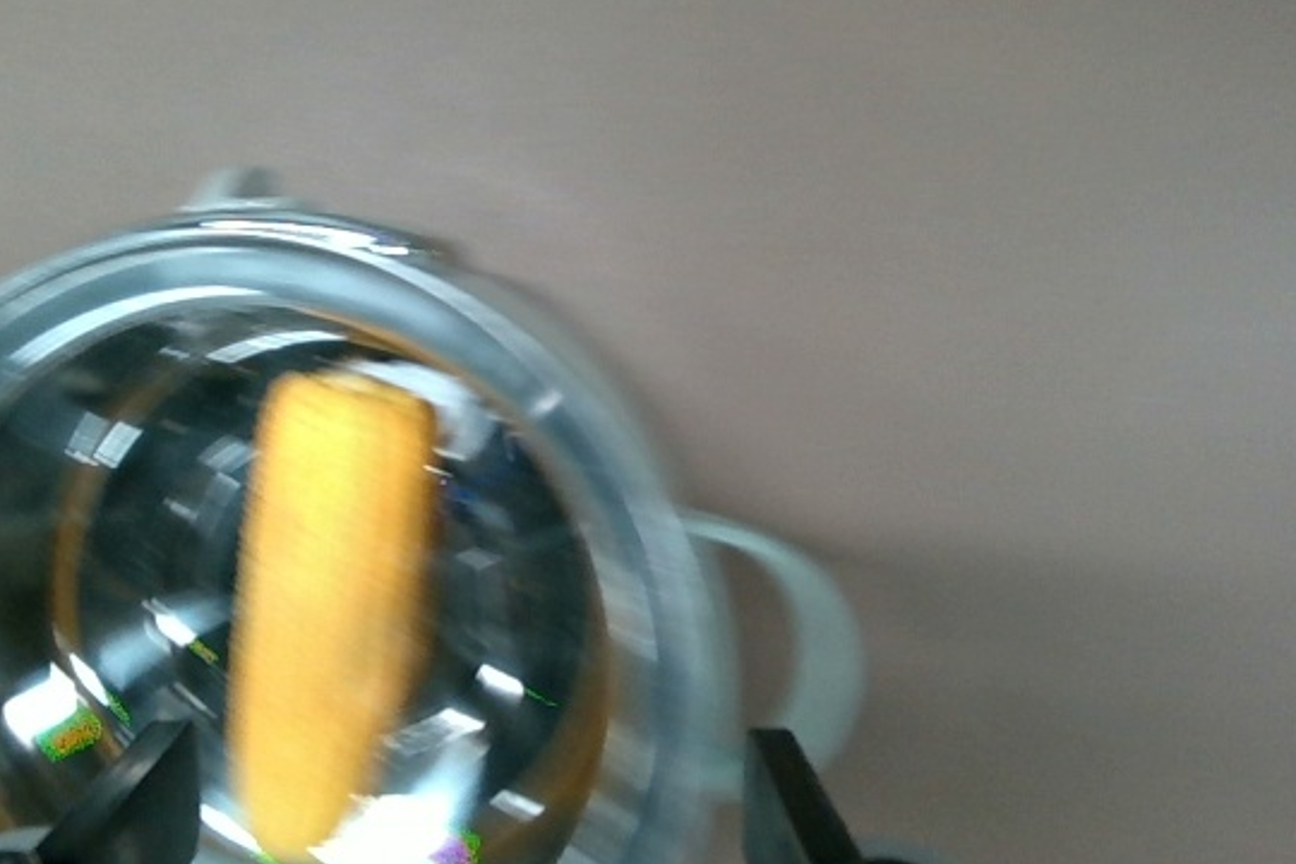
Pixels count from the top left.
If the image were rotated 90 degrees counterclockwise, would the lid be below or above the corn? below
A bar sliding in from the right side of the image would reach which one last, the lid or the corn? the lid
